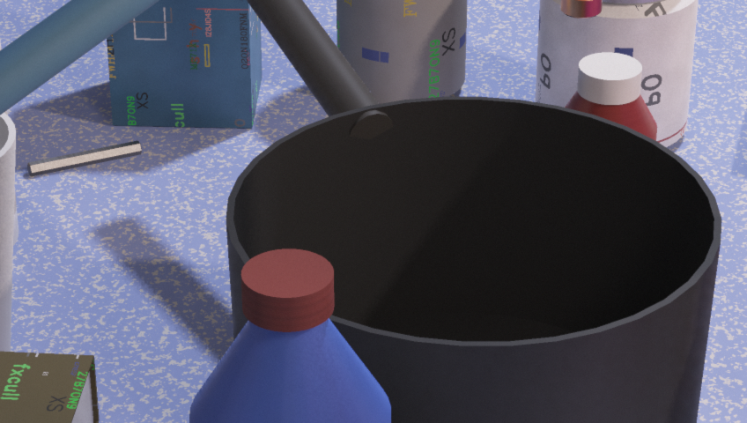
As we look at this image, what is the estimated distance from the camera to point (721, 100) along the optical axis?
3.838ft

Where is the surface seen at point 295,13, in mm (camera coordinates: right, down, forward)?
(-36, -93, 963)

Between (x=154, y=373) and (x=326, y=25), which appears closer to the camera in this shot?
(x=154, y=373)

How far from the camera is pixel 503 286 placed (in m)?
0.96

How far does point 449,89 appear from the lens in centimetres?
115.9

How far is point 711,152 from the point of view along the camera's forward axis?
3.665 ft

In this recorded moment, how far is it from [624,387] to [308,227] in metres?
0.19

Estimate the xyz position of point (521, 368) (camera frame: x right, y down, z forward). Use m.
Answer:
(0.054, 0.058, 0.754)

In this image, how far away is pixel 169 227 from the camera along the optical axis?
104.6 centimetres

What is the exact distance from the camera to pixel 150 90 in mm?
1128

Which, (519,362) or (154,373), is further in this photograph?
(154,373)

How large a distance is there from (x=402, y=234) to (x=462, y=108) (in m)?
0.07

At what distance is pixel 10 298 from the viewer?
92.5cm

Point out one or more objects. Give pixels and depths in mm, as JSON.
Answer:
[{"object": "pot", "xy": [488, 248], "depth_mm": 953}]

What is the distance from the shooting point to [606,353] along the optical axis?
76.3cm

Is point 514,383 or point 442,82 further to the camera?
point 442,82

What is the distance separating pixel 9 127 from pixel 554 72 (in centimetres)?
32.6

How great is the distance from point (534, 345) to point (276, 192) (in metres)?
0.18
